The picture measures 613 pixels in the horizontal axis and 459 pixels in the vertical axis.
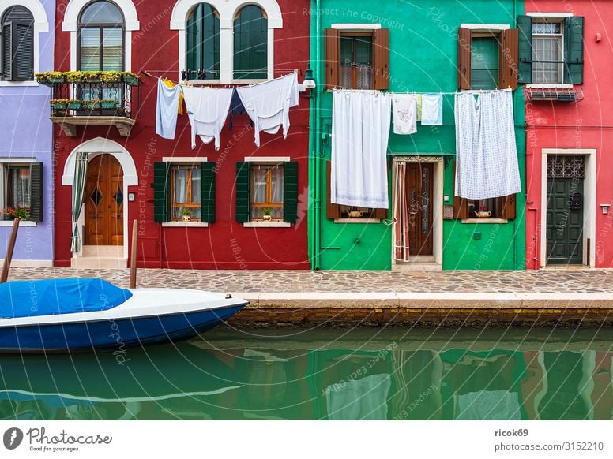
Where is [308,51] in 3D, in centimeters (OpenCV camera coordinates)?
(5, -425, 1283)

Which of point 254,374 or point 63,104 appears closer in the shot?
point 254,374

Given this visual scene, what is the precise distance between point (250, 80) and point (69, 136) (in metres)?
4.58

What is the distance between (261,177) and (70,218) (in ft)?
15.6

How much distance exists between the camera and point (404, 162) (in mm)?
12748

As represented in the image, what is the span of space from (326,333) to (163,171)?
624 cm

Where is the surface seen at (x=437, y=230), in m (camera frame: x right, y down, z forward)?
(3.12, 0.03, 12.84)

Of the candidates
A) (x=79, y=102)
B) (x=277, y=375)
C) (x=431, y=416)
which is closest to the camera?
(x=431, y=416)

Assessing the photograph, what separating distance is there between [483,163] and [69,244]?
33.0 ft

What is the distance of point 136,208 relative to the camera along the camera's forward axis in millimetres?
13007

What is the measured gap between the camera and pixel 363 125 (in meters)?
12.4

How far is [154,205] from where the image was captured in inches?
509

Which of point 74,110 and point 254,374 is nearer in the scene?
point 254,374

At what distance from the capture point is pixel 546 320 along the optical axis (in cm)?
915

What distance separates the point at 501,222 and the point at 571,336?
14.0 feet

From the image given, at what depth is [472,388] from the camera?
7.01 meters

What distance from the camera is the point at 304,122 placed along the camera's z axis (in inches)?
506

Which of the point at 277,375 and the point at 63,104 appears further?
the point at 63,104

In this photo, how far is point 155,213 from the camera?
42.3ft

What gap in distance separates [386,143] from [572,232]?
507 centimetres

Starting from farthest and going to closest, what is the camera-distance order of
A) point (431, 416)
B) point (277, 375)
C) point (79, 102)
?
point (79, 102)
point (277, 375)
point (431, 416)

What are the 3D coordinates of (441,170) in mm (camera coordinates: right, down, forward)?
(3188, -1385, 12668)

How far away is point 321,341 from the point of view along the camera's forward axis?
874cm
